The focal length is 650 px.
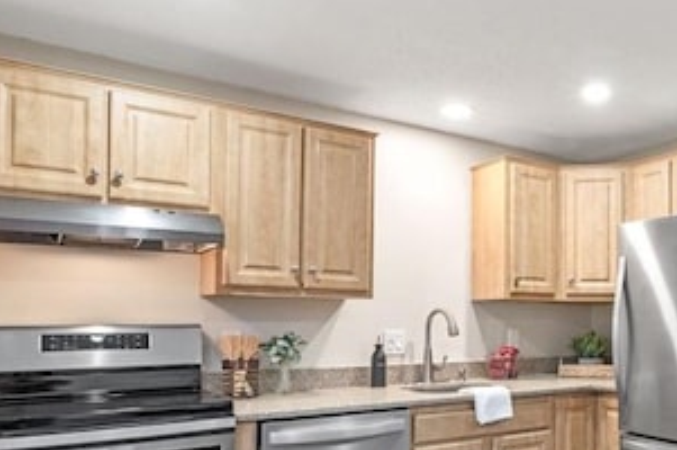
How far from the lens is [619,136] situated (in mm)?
3956

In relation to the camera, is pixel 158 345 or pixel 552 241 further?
pixel 552 241

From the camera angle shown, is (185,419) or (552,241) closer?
(185,419)

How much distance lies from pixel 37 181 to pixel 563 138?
2860 millimetres

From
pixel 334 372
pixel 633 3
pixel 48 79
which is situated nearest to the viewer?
pixel 633 3

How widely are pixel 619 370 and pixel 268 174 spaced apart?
1.96 m

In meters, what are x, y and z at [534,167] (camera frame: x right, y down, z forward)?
(1.20, -0.35, 3.89)

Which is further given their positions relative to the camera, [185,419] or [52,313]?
[52,313]

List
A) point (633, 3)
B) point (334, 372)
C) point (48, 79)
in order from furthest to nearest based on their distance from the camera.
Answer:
point (334, 372)
point (48, 79)
point (633, 3)

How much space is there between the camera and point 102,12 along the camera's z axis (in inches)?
114

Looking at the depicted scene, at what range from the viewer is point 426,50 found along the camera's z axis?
2.96 metres

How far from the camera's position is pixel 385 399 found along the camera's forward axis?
297 centimetres

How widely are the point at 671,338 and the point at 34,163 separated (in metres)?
2.75

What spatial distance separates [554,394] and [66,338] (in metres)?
2.29

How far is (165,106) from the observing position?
3.07m

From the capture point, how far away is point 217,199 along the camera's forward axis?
10.2 ft

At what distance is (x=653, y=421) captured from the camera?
2.81 metres

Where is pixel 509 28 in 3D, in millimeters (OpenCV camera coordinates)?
(705, -792, 2679)

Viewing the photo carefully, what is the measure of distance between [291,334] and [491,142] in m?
1.83

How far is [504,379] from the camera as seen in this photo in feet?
12.5

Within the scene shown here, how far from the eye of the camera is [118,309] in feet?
10.2

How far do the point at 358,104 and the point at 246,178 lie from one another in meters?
0.85

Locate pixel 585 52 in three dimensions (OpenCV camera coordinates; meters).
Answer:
(1.10, -0.76, 2.83)
